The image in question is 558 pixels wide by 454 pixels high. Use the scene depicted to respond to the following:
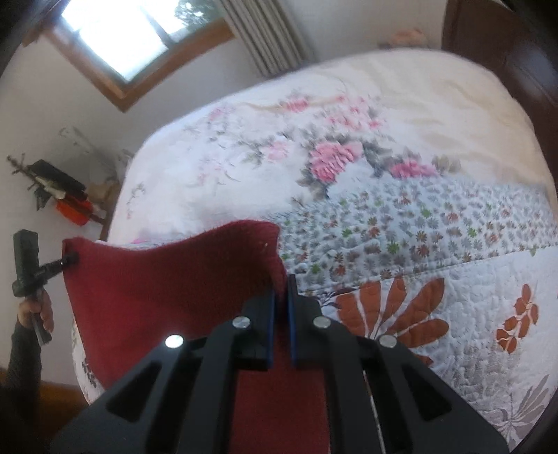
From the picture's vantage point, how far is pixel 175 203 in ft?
2.386

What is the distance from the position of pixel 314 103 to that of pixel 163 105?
5.036ft

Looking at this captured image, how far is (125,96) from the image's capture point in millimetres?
1257

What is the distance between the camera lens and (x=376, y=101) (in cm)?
51.1

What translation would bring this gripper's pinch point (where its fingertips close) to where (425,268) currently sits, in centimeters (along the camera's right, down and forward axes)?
(16.0, 0.6, 6.8)

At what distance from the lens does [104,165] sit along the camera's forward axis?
1.881 meters

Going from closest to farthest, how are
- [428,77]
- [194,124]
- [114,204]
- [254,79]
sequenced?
[428,77]
[194,124]
[254,79]
[114,204]

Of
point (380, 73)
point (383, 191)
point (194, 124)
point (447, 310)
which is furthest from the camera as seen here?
point (194, 124)

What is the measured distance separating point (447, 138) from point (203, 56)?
158.1 cm

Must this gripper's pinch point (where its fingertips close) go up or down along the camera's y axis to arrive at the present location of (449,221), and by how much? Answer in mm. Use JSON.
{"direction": "up", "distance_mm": 47}

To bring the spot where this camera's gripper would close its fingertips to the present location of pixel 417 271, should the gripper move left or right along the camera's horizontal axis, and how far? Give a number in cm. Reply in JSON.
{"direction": "right", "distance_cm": 15.1}

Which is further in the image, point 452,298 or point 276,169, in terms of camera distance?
point 276,169

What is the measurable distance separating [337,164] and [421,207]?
310mm

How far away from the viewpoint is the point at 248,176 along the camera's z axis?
62.2cm

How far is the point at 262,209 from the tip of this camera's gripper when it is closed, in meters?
0.437

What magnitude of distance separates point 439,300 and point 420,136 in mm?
425

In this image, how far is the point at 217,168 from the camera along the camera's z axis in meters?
0.697

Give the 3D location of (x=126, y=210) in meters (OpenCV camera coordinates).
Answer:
(-0.810, -0.105, 0.901)

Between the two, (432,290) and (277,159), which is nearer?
(432,290)

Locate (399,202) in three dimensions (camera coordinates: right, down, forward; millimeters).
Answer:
(151, -35, 242)

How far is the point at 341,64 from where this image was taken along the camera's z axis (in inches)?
25.34

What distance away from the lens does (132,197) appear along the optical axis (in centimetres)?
92.1

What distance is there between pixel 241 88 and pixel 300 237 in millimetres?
1533

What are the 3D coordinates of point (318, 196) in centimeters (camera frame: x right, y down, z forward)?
(8.7, -7.8, 49.4)

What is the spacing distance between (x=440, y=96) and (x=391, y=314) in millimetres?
615

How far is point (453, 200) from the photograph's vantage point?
0.665 ft

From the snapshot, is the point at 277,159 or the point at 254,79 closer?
the point at 277,159
